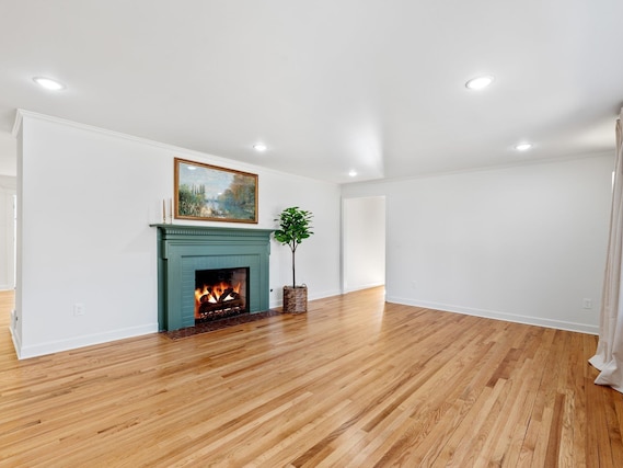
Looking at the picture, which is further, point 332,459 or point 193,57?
point 193,57

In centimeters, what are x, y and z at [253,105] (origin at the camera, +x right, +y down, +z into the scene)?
(-52, -114, 291)

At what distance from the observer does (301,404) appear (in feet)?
7.78

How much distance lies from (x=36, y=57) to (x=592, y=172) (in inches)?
234

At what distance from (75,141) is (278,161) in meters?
2.51

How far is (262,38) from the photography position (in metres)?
1.93

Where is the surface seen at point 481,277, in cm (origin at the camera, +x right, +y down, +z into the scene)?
(273, 70, 522)

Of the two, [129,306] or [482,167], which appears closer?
[129,306]

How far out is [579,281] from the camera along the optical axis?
4399mm

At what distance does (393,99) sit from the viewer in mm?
2711

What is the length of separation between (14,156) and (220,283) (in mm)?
3701

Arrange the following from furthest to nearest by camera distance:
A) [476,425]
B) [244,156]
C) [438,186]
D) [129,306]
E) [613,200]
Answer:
[438,186] > [244,156] > [129,306] > [613,200] > [476,425]

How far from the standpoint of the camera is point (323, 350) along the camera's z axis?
11.6 ft

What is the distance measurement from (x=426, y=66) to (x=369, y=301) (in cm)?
473

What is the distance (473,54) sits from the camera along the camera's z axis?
2.03 m

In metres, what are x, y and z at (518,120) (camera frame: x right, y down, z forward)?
(2.01, -1.11, 3.16)

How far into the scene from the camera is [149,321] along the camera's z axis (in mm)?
4087

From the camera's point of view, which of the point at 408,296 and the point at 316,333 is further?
the point at 408,296

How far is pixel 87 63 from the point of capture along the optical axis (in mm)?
2214

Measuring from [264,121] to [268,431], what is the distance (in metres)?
2.68

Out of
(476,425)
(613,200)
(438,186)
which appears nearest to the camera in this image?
(476,425)

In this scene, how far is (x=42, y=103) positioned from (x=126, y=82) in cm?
109

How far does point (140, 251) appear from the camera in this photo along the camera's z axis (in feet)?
13.2
